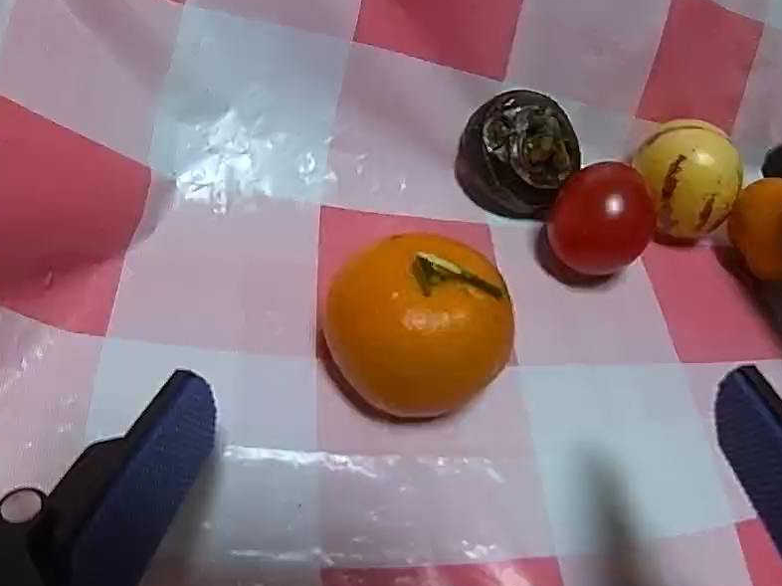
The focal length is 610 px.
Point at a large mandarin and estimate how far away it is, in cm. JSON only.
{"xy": [418, 323], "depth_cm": 12.9}
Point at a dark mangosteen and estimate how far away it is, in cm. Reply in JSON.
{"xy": [520, 148], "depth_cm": 19.8}
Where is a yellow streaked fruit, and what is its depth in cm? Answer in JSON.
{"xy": [687, 178], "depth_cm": 20.4}
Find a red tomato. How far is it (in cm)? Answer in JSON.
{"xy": [601, 216], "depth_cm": 18.1}
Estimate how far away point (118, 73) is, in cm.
15.8
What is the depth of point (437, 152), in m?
0.209
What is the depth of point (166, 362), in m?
0.136
